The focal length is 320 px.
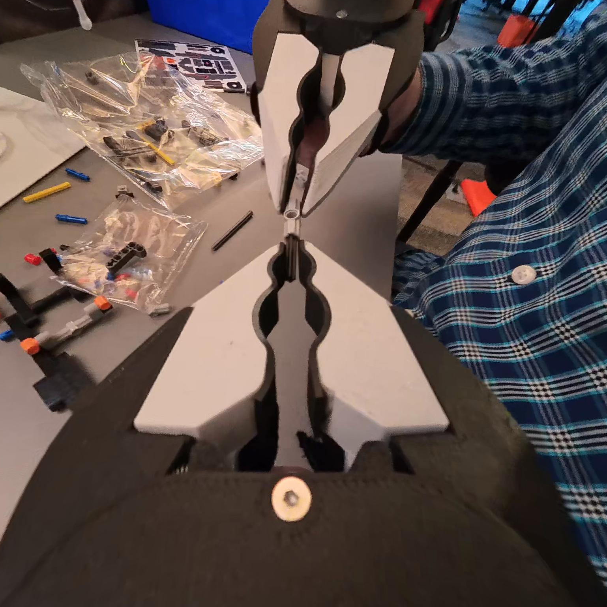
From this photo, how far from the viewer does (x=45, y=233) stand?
26.0 cm

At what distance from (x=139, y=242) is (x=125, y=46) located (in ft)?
1.346

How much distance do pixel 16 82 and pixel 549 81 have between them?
580 mm

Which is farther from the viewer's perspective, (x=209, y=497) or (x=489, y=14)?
(x=489, y=14)

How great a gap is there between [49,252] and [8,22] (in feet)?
1.402

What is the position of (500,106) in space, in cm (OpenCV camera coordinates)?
(17.9, -18.2, 28.3)

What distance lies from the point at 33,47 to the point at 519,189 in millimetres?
624

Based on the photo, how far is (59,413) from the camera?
199mm

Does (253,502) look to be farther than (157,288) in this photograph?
No

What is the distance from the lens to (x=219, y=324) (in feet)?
0.290

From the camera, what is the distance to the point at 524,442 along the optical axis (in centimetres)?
6.5

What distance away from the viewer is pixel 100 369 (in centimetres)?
21.7

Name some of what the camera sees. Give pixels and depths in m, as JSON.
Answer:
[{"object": "short black axle", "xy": [291, 260], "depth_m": 0.130}, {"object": "small grey connector", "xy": [292, 223], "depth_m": 0.143}]

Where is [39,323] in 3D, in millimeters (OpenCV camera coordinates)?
(-189, 12, 222)

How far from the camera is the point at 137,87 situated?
38.2 cm

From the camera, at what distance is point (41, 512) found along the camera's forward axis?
53 mm

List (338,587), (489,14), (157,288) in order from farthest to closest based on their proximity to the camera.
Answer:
(489,14), (157,288), (338,587)

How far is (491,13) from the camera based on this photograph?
4351mm
